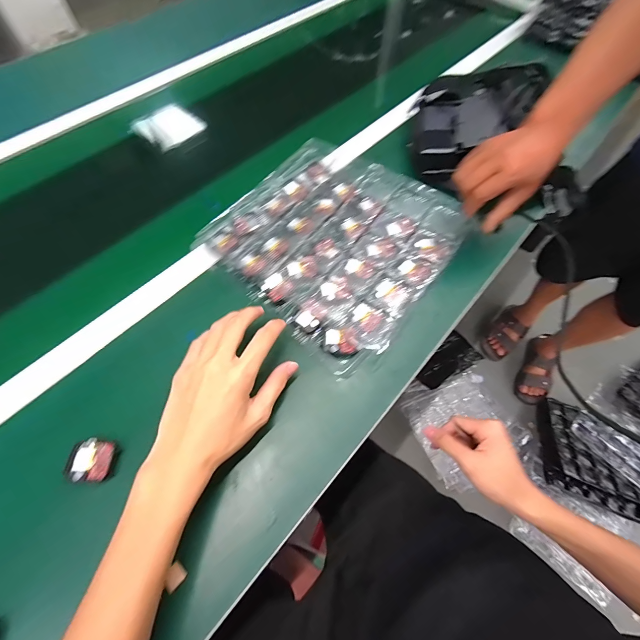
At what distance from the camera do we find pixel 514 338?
1.128 metres

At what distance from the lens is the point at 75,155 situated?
1.167 meters

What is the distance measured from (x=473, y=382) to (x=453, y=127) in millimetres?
841

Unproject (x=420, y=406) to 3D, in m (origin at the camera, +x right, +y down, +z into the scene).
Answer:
(0.327, 0.283, 1.041)

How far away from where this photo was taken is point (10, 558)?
1.026 feet

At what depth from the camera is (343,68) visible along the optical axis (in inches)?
49.58

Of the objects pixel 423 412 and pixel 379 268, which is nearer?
pixel 379 268

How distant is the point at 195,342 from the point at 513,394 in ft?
3.618

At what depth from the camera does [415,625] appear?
1.281 ft

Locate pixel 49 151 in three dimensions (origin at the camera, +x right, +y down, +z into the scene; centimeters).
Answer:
(-93.8, -58.4, 110.2)

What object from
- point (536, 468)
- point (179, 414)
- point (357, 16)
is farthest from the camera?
point (357, 16)

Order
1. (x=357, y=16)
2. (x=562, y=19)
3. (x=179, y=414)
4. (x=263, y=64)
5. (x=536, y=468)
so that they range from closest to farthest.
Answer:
(x=179, y=414) < (x=562, y=19) < (x=536, y=468) < (x=357, y=16) < (x=263, y=64)

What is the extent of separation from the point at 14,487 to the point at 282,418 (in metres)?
0.294

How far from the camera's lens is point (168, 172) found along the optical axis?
2420 mm

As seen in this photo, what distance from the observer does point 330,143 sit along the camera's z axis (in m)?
1.309

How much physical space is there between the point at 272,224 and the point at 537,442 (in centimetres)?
103.1

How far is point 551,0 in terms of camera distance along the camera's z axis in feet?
2.447

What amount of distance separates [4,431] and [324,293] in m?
0.391

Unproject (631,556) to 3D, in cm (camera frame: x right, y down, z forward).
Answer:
(32.5, 24.7, 33.2)

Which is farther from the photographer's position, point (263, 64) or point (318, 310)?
point (263, 64)

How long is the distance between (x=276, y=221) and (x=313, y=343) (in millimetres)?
197

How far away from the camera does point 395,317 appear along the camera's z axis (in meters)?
0.386

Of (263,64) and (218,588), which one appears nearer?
(218,588)
